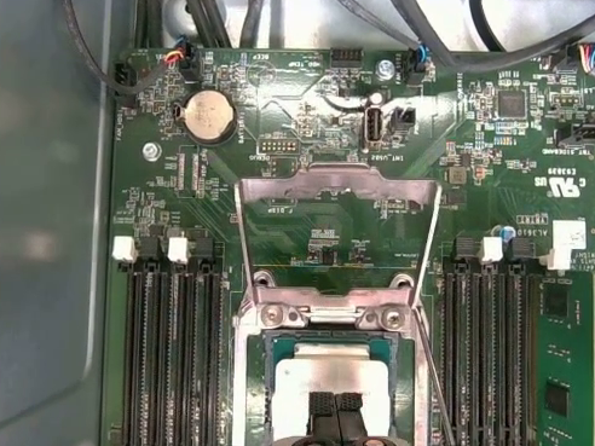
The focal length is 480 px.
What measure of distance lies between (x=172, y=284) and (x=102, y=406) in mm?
56

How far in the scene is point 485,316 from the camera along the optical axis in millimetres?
183

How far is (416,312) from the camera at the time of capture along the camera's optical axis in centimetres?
18.5

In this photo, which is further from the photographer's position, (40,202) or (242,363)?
(242,363)

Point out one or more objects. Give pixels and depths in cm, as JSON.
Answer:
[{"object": "coin battery", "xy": [208, 115], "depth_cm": 19.1}, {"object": "metal cpu cover", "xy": [335, 187], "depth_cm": 19.1}]

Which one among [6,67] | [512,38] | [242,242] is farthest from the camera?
[512,38]

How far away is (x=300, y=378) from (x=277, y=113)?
0.105 metres

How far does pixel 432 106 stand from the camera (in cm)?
19.4

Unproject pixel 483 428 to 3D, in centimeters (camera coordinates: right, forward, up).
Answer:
(7.1, 18.1, -7.9)

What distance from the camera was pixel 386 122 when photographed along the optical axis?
19.4 cm

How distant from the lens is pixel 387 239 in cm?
19.0

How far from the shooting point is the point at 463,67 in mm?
181

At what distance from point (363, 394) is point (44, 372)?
0.356ft

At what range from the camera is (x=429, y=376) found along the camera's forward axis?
18.3 cm

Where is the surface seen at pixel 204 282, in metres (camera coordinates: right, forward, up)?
(-0.036, 0.188, -0.023)

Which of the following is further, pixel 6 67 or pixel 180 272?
pixel 180 272

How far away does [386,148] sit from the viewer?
19.3 centimetres

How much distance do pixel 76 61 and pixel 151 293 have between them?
0.294ft
